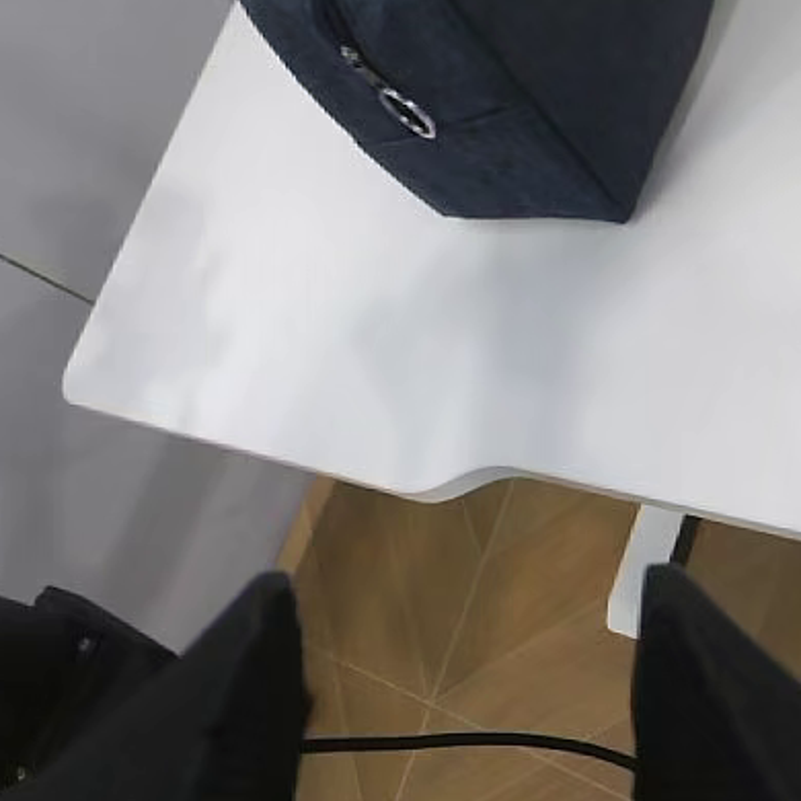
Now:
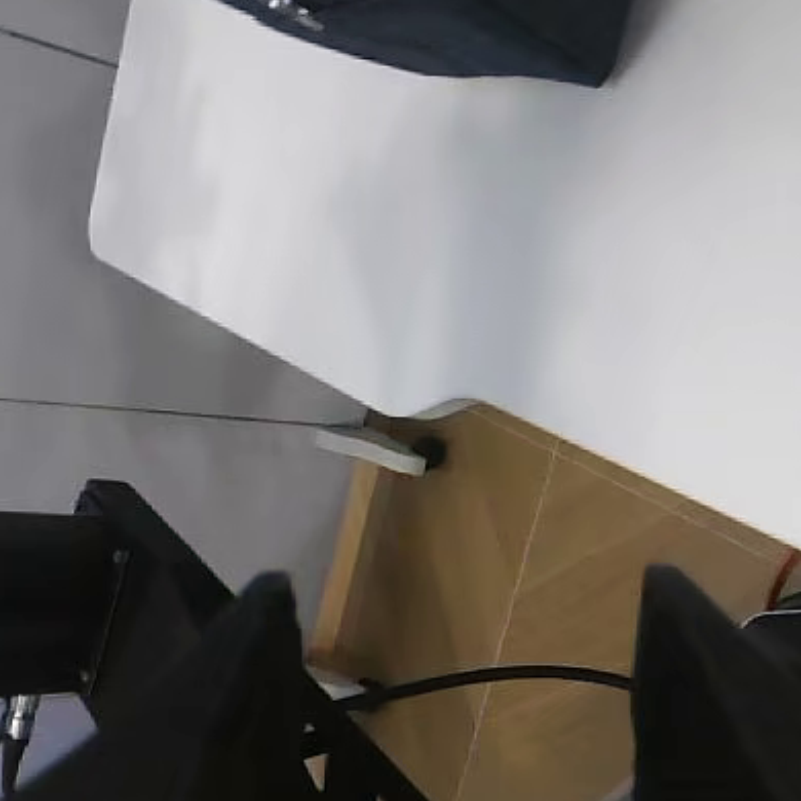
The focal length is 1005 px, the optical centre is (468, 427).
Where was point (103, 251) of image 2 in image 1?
[78, 396]
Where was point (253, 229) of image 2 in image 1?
[265, 358]
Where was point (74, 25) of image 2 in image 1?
[34, 245]
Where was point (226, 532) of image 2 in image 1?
hidden
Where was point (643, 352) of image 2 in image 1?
[664, 409]
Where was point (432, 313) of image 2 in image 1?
[455, 404]
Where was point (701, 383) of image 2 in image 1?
[718, 425]
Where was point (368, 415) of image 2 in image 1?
hidden
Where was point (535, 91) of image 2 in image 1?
[562, 233]
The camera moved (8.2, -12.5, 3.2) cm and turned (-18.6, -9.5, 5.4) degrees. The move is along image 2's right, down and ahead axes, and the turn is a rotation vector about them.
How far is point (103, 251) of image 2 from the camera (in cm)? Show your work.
Match in image 1: (78, 396)
Lens distortion: small
Without the rotation = (78, 396) rotated by (18.6, 9.5, -5.4) degrees = (227, 95)
Parallax in y = 95 - 251 = -156 px
Pixels from centre = 95 - 427 = -332 px
Depth = (focal length * move down - pixels from centre * move ahead) / parallax = (1005 * (-12.5) - (-332) * 3.2) / (-156) = (-12562.5 - (-1062.4)) / (-156) = -11500.1 / (-156) = 73.7 cm
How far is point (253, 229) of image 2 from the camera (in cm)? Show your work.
Match in image 1: (265, 358)
Lens distortion: small
Without the rotation = (265, 358) rotated by (18.6, 9.5, -5.4) degrees = (405, 28)
Parallax in y = 28 - 229 = -201 px
Pixels from centre = 28 - 427 = -399 px
Depth = (focal length * move down - pixels from centre * move ahead) / parallax = (1005 * (-12.5) - (-399) * 3.2) / (-201) = (-12562.5 - (-1276.8)) / (-201) = -11285.7 / (-201) = 56.1 cm
